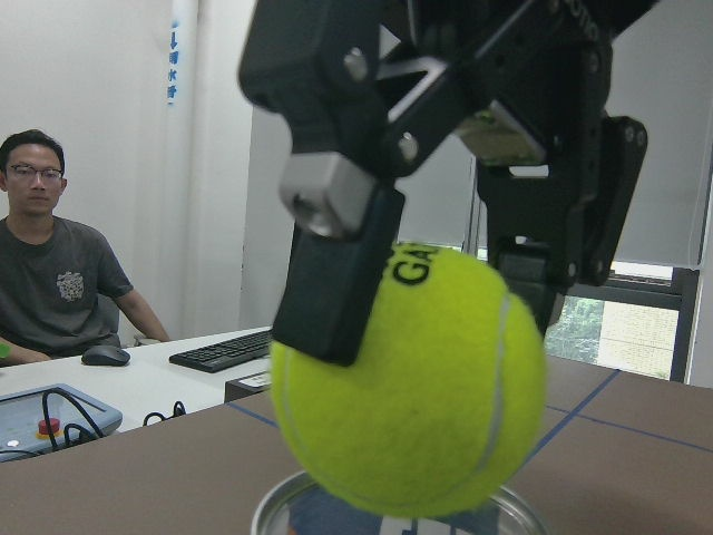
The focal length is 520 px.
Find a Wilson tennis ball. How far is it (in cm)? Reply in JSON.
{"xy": [414, 431], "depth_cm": 16.7}
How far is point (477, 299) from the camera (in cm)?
17.7
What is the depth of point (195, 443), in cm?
64.1
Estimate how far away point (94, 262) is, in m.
1.829
